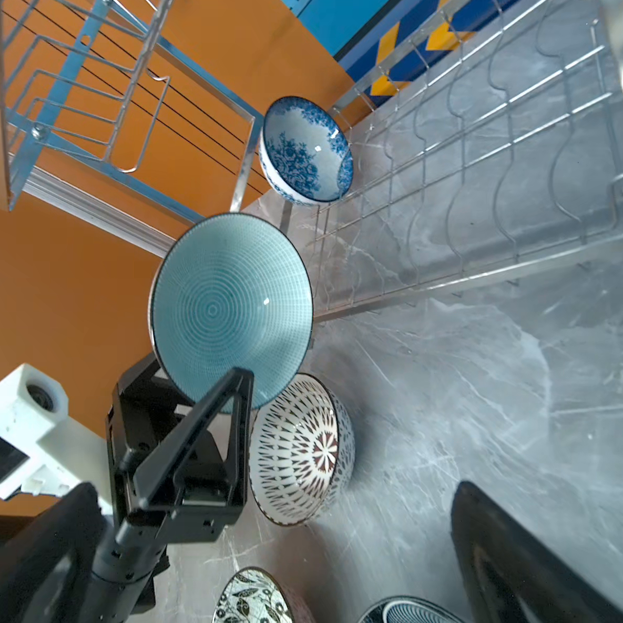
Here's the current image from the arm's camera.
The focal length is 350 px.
Query: What is the separation between the fingertips and the leaf-patterned bowl at x=255, y=600?
Result: About 29.1 centimetres.
Query: For the fingertips to meet the blue-floral bowl at x=304, y=146, what sideways, vertical and forward/back shift is required?
Result: Right by 3.3 centimetres; up by 5.1 centimetres; forward by 41.1 centimetres.
